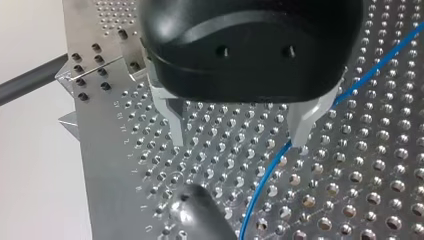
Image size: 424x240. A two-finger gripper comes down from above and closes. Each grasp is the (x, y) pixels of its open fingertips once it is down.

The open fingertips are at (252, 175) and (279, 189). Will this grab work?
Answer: Yes

